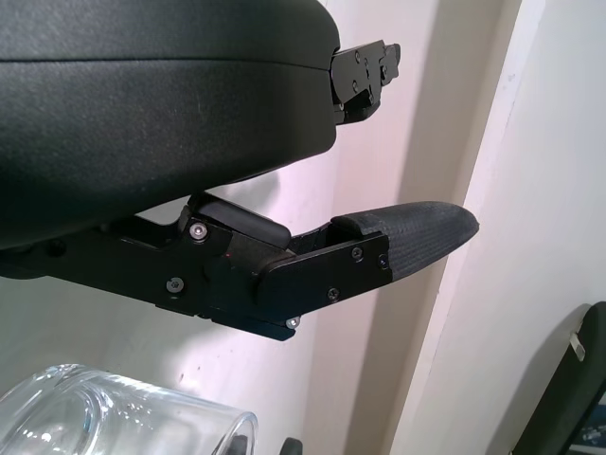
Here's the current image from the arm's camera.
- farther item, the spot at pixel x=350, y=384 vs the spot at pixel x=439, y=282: the spot at pixel x=350, y=384
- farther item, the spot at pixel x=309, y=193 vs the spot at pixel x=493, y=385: the spot at pixel x=493, y=385
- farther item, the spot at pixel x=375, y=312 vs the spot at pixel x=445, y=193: the spot at pixel x=375, y=312
